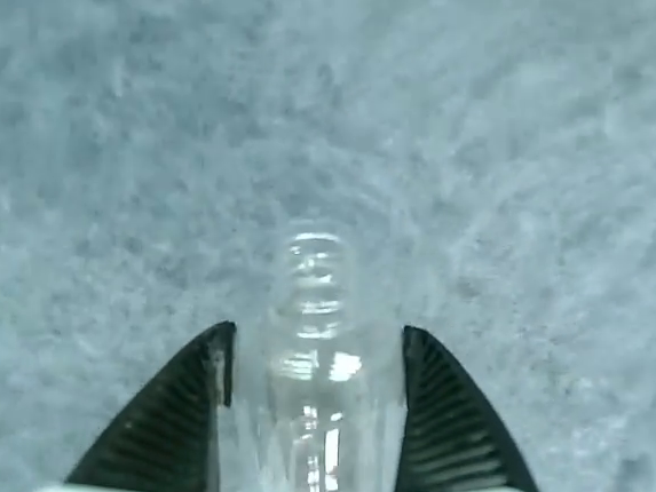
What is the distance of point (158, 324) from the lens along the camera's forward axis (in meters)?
0.15

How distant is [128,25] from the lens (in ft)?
0.40

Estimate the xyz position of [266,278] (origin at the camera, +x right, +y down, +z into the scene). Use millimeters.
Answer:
(-17, 9, 141)

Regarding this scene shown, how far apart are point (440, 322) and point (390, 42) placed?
0.08 metres

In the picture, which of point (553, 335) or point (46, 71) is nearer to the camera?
point (46, 71)

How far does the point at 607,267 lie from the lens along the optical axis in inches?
5.47

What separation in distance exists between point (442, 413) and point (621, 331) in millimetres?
79

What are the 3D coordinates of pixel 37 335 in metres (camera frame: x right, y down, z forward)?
(-0.084, 0.026, 0.151)

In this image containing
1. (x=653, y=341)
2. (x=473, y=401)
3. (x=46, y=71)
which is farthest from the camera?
(x=653, y=341)

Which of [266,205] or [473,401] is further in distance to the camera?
[266,205]

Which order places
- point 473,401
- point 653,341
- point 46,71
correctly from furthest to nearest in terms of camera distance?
point 653,341
point 46,71
point 473,401

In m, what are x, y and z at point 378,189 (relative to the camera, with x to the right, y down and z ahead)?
(0.013, -0.015, 0.132)

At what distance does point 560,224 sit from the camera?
13.5 cm

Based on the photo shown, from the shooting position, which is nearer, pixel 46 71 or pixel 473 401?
pixel 473 401

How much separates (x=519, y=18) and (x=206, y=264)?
9.8 centimetres

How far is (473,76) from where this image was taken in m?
0.12

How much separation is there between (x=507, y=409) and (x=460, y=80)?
0.10 metres

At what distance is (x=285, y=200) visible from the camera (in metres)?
0.13

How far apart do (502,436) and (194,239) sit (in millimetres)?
89

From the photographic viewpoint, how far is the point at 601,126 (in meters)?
0.13

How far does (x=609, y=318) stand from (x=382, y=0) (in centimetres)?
10.5

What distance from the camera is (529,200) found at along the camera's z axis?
0.435 feet

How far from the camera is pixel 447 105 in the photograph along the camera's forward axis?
125 millimetres
